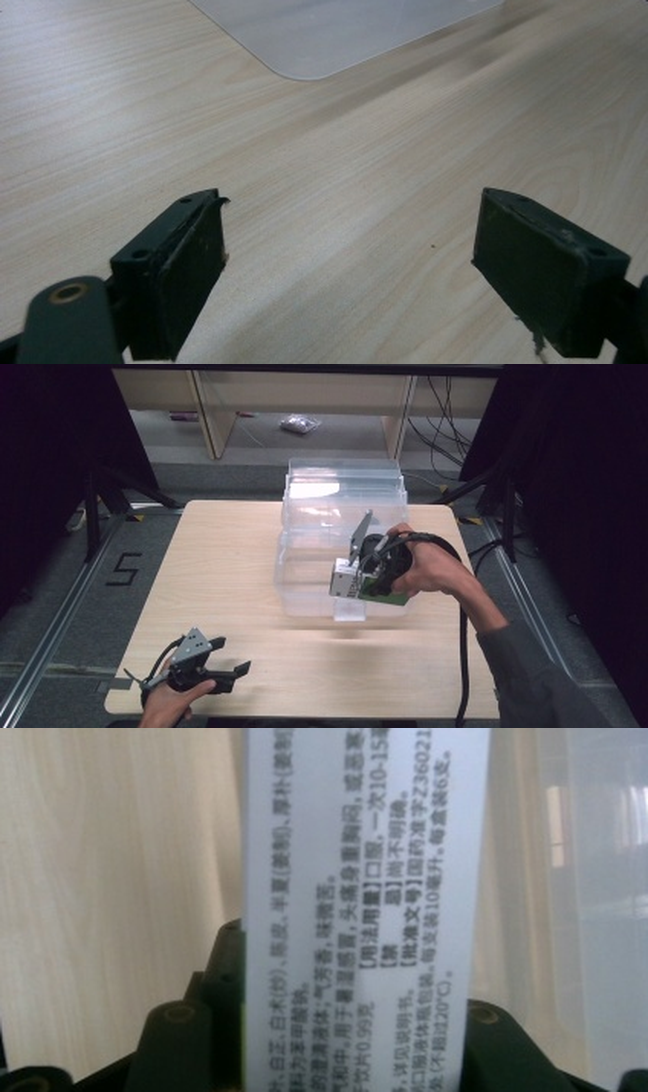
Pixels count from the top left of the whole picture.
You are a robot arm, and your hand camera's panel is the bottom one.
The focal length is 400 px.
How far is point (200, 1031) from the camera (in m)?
0.071
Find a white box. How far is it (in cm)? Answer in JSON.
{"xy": [366, 876], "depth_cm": 5.7}
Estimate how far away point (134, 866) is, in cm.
27.7
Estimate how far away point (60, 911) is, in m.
0.272
